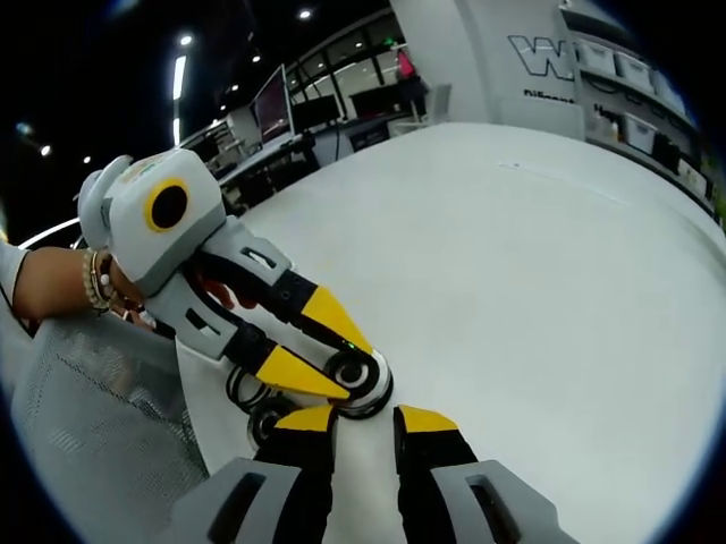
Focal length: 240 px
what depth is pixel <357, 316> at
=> Approximately 18.8 cm
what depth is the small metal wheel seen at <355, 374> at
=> Approximately 13.0 cm
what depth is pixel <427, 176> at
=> Approximately 36.6 cm
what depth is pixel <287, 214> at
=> Approximately 40.0 cm
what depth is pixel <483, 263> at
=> Approximately 19.3 cm
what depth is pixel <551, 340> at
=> Approximately 12.5 cm
